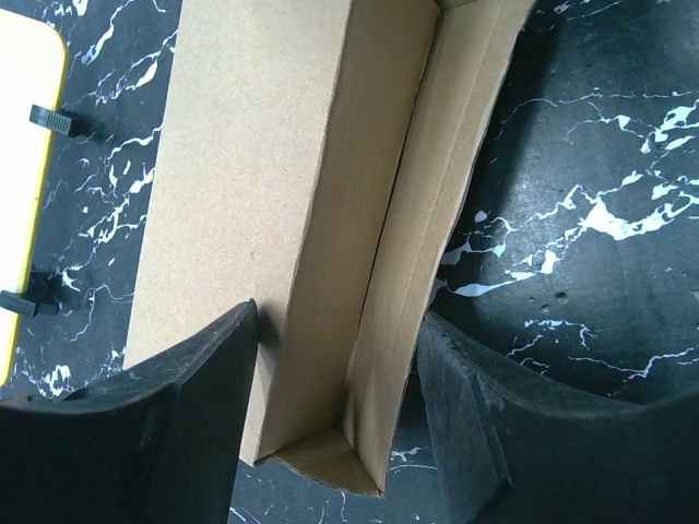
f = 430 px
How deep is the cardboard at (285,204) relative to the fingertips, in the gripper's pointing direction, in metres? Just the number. 0.024
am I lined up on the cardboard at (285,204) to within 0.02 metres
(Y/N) N
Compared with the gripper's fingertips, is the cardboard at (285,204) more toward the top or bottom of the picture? top
